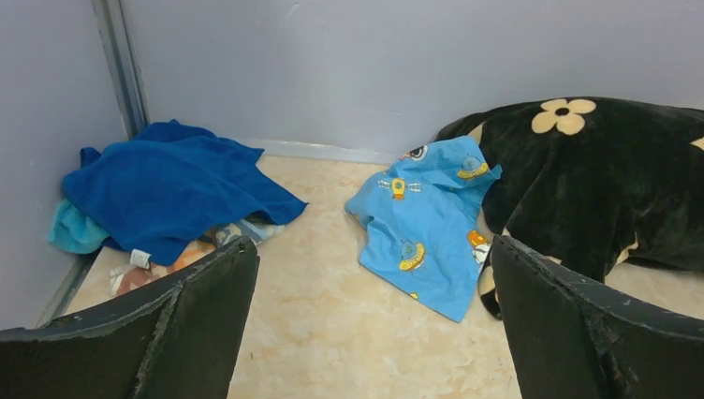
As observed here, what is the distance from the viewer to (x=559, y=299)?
0.307ft

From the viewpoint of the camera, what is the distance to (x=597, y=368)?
0.078m

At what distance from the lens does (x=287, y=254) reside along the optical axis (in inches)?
22.23

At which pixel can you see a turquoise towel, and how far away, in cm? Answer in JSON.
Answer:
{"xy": [71, 230], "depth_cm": 52.5}

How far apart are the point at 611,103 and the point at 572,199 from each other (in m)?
0.199

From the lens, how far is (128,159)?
0.537 m

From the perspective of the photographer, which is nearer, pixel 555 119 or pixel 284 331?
pixel 284 331

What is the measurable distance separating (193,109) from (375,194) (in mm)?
364

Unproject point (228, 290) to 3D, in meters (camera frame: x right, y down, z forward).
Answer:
(-0.036, 0.027, 0.123)

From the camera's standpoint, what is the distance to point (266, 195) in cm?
64.7

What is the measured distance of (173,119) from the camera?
28.28 inches

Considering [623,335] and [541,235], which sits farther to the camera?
[541,235]

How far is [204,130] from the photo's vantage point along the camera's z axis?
2.383 ft

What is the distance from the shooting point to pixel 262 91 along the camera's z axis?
2.314ft

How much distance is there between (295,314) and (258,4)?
455 mm

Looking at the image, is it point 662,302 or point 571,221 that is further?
point 662,302

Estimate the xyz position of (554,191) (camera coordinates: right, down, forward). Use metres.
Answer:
(0.285, -0.011, 0.551)

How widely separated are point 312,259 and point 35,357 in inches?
20.22
